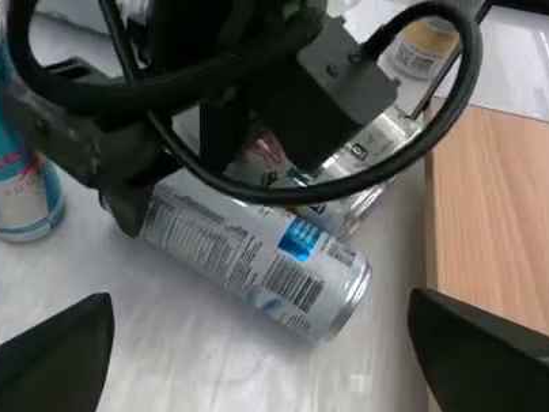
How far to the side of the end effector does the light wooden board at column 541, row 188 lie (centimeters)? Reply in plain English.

Roughly 19.9 cm right for the light wooden board at column 541, row 188.

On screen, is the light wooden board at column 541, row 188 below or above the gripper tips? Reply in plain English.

In the picture, the light wooden board at column 541, row 188 is above the gripper tips.

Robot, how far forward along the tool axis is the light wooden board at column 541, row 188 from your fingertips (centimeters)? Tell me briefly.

It's 18.4 cm.

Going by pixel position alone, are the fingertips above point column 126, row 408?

Yes.

